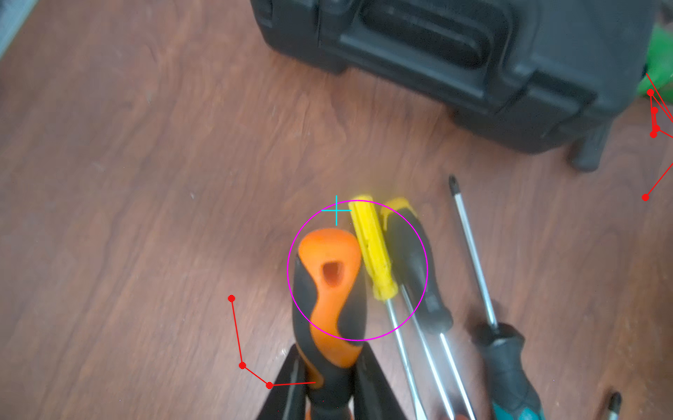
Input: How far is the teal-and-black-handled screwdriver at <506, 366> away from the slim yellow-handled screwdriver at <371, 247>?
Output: Approx. 10.9 centimeters
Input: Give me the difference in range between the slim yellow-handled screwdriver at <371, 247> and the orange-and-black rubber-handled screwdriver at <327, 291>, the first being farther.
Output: Approx. 9.9 centimeters
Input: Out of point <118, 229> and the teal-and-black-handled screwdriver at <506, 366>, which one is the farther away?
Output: Point <118, 229>
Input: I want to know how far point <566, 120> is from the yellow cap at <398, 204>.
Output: Approx. 10.4 centimeters
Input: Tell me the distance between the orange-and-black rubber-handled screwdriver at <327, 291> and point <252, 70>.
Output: Approx. 19.9 centimeters
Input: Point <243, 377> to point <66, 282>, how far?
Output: Approx. 15.1 centimeters
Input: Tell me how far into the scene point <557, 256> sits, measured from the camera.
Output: Approx. 17.8 centimeters
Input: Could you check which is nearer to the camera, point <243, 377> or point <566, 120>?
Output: Point <566, 120>
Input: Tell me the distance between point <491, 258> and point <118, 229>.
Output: Approx. 28.7 centimeters
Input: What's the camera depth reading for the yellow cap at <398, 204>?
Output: Approx. 16.0 centimeters
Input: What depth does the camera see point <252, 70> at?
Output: Approx. 19.7 centimeters
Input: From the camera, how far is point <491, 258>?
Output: Approx. 17.8 centimeters
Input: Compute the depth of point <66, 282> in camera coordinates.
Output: Approx. 17.7 centimeters
